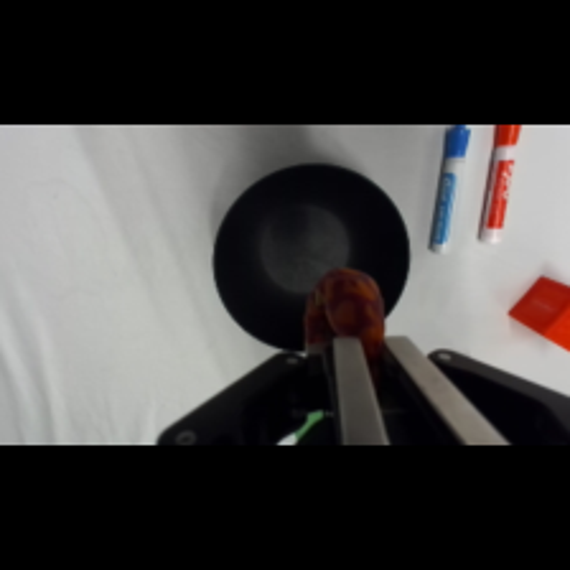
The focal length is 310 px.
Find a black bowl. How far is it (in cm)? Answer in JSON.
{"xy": [298, 225], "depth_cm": 31.7}
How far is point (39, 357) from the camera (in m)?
0.361
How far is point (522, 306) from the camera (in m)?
0.348
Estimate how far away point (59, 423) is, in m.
0.392
